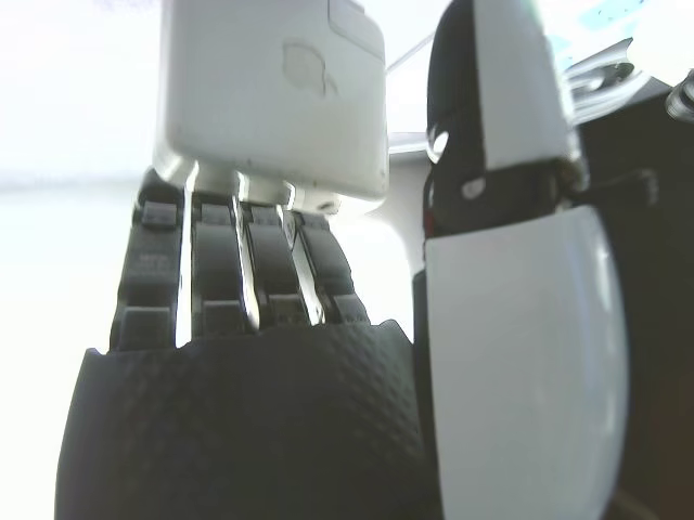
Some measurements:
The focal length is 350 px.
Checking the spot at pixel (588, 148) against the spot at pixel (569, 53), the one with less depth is the spot at pixel (569, 53).
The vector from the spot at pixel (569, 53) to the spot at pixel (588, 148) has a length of 0.44 m.
